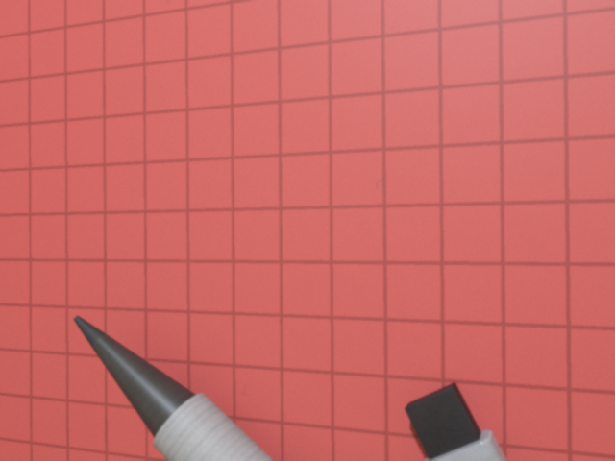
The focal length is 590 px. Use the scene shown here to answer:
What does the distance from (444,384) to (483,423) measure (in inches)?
0.45

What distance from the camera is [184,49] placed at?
0.507ft

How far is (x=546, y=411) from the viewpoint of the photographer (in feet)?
0.40

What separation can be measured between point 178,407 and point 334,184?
64mm

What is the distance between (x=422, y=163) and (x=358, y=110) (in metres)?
0.02

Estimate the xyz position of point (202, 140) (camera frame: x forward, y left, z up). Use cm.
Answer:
(15.3, 2.7, 2.3)

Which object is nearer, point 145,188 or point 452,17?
point 452,17

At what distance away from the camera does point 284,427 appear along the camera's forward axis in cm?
14.4

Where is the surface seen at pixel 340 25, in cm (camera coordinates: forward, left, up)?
(13.9, -0.8, 4.9)

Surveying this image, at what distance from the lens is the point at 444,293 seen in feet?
0.42

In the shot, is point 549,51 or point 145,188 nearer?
point 549,51

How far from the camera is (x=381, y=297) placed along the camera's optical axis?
0.14 metres

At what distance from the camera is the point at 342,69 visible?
0.14 m

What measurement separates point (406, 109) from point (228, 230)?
0.05 m

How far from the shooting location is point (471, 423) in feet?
0.40

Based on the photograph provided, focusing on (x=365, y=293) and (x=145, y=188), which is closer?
(x=365, y=293)

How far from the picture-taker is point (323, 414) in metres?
0.14

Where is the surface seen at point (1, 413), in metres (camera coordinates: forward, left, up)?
(0.177, 0.089, -0.054)

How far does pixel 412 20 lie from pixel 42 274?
4.82 inches

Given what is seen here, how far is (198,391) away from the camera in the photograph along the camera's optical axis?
0.15 meters

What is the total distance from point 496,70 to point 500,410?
7.4 cm
